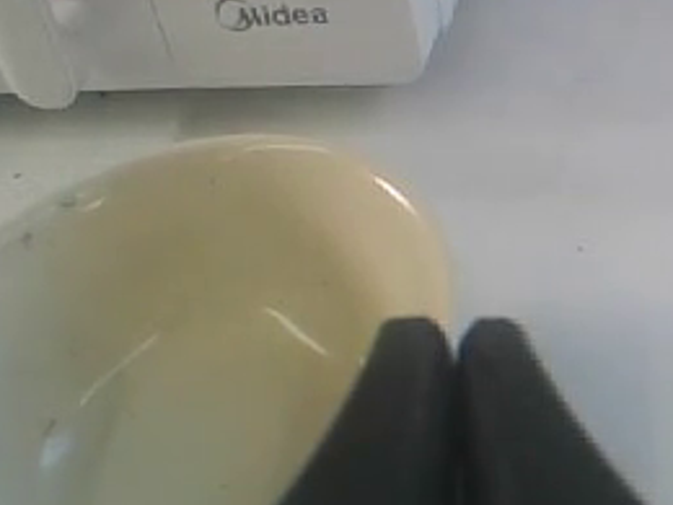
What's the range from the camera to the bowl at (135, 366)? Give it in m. I'd say 0.349 meters.
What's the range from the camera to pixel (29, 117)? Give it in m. I'd say 0.453 meters.
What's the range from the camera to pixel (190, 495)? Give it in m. I'd say 0.318 meters.
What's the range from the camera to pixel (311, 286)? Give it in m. I'd say 0.343 meters.
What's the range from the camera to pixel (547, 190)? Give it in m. I'd say 0.371 meters.
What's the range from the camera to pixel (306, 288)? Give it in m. I'd say 0.345 meters.
